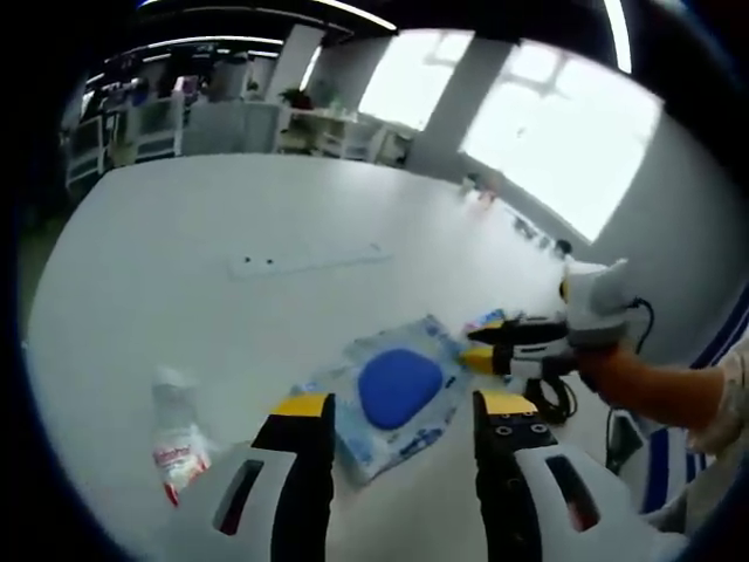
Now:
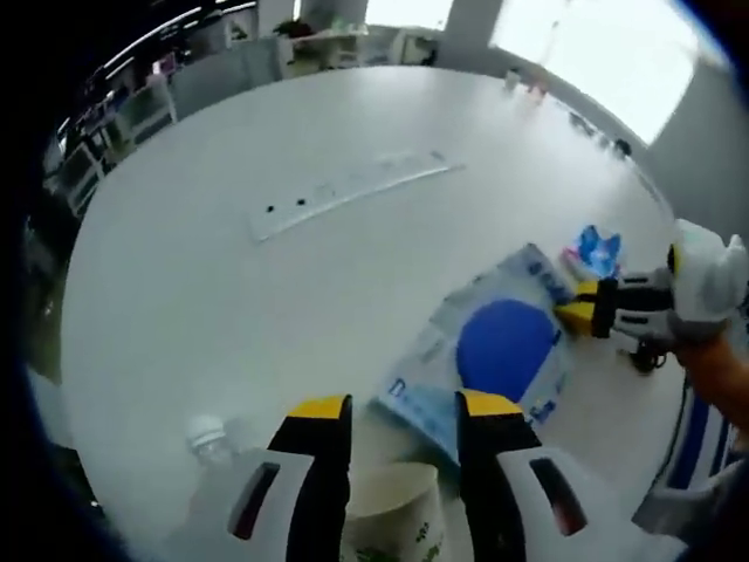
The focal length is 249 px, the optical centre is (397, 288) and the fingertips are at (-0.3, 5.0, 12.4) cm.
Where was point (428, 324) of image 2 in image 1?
[340, 354]
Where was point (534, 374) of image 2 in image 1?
[422, 404]
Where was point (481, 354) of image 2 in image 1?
[378, 382]
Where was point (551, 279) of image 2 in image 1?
[447, 340]
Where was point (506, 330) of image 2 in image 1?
[401, 371]
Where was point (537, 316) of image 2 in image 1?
[430, 366]
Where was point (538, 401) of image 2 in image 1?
[427, 426]
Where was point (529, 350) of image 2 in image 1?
[419, 387]
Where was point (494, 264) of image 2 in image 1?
[398, 325]
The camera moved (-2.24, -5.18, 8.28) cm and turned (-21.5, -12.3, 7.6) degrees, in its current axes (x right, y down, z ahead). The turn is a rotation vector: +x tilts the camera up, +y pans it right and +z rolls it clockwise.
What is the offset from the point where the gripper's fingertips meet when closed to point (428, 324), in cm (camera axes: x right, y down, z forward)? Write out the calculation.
In image 1: (340, 354)
Lens distortion: small
Without the rotation = (340, 354) rotated by (21.5, 12.3, -7.6) degrees = (398, 262)
Disparity in y = 262 - 324 = -62 px
Pixels from centre = 262 - 288 = -26 px
Depth = (focal length * move down - pixels from centre * move ahead) / disparity = (249 * (-5.18) - (-26) * 8.28) / (-62) = (-1289.82 - (-215.28)) / (-62) = -1074.54 / (-62) = 17.3 cm
Right of the camera = (x - centre x) * depth / focal length = (428 - 397) * 17.3 / 249 = 2.2 cm
Down from the camera = (y - centre y) * depth / focal length = (324 - 288) * 17.3 / 249 = 2.5 cm
Offset = (right, down, depth) - fingertips = (2.2, 2.5, 17.3) - (-0.3, 5.0, 12.4) = (2.5, -2.5, 4.9) cm
Between the fingers? no
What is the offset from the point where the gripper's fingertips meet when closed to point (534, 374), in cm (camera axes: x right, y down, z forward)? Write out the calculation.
In image 1: (422, 404)
Lens distortion: large, but it has little effect on this depth
Without the rotation = (422, 404) rotated by (21.5, 12.3, -7.6) degrees = (482, 298)
Disparity in y = 298 - 374 = -76 px
Pixels from centre = 298 - 288 = 10 px
Depth = (focal length * move down - pixels from centre * move ahead) / disparity = (249 * (-5.18) - 10 * 8.28) / (-76) = (-1289.82 - 82.8) / (-76) = -1372.62 / (-76) = 18.1 cm
Right of the camera ≈ 11.7 cm
Down from the camera ≈ 7.2 cm
Offset = (right, down, depth) - fingertips = (11.7, 7.2, 18.1) - (-0.3, 5.0, 12.4) = (12.0, 2.2, 5.7) cm
Between the fingers? no
